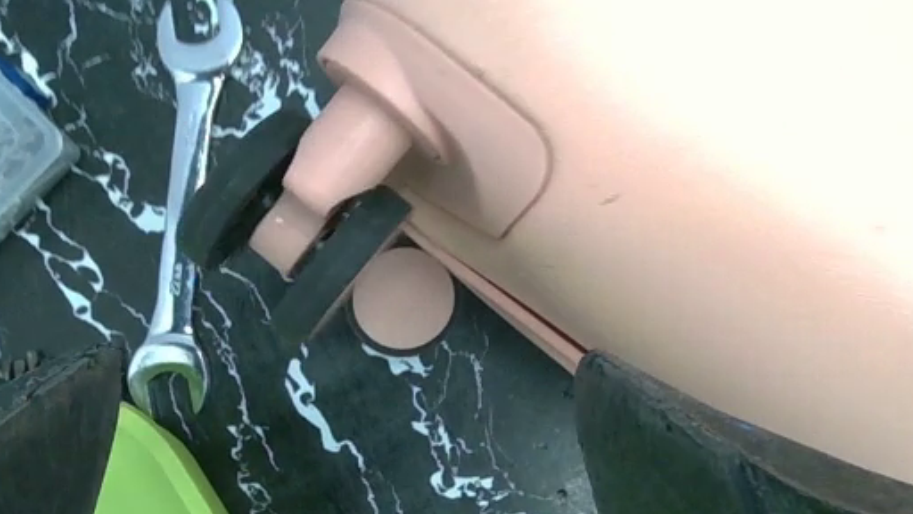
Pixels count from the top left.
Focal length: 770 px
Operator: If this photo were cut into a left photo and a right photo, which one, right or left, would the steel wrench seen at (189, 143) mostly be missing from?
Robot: right
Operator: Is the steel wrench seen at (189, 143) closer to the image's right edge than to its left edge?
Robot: no
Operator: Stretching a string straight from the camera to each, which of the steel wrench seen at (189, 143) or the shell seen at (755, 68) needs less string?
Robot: the shell
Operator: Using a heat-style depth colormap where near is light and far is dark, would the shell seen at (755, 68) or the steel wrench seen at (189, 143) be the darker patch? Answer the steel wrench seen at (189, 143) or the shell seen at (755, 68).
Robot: the steel wrench
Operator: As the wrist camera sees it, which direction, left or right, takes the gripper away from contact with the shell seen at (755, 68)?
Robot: left
